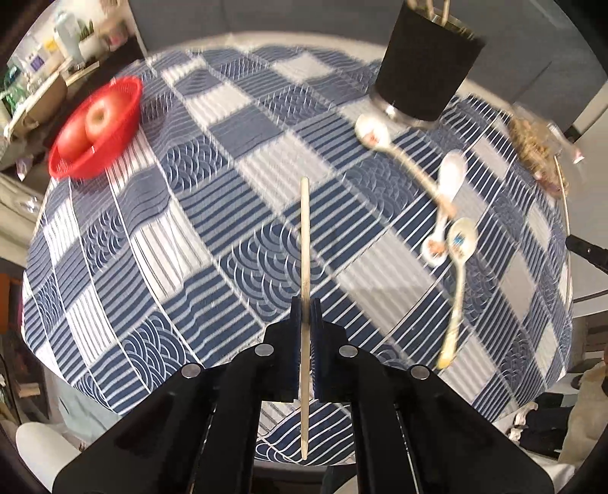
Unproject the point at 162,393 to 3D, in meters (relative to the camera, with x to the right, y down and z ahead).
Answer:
(-0.043, 0.045, 0.052)

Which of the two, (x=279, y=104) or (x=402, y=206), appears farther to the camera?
(x=279, y=104)

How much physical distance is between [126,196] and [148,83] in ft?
0.821

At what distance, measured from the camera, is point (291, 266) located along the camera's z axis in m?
0.208

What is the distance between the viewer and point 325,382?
68 millimetres

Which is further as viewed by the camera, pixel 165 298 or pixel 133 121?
pixel 133 121

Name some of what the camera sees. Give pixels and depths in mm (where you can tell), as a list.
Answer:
- bench [265, 212]: 220 mm
- chopstick [305, 243]

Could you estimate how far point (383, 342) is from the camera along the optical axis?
193 mm

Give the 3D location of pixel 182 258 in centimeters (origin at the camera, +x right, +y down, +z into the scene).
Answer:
(-11.5, 1.0, 20.1)

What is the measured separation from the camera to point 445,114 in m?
0.297

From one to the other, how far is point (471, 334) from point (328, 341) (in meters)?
0.220

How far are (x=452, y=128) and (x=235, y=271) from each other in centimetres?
37.9

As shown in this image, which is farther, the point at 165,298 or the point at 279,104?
the point at 279,104

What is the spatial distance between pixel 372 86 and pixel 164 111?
311 millimetres

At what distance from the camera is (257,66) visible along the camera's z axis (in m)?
0.293

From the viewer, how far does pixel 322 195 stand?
0.230 metres

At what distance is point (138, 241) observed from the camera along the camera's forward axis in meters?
0.201

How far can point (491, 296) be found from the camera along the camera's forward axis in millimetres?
212
